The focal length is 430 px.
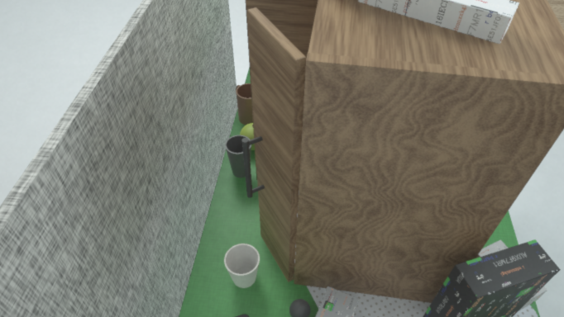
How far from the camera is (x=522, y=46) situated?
1.690ft

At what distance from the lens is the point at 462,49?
1.672 ft

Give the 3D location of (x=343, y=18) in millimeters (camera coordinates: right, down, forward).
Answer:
(81, -184, 557)

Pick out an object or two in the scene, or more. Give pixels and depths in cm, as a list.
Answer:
- ball [299, 309]: 83.1 cm
- box [437, 3]: 52.8 cm

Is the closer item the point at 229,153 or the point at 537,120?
the point at 537,120

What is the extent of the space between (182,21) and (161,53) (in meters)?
0.165

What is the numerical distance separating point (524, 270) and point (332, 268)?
0.333 meters

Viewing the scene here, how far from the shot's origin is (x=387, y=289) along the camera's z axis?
34.16 inches

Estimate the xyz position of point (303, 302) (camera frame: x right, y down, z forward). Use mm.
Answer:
(42, 286, 842)

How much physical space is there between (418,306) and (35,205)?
2.384ft

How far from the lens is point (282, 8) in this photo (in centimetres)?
74.4

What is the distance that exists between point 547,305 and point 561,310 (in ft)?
0.171

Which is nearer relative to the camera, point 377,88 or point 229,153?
point 377,88

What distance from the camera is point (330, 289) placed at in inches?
32.47

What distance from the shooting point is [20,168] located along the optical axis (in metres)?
2.179

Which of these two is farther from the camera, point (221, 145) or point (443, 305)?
point (221, 145)

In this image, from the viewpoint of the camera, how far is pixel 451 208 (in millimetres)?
648

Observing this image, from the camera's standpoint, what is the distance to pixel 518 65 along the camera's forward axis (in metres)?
0.489
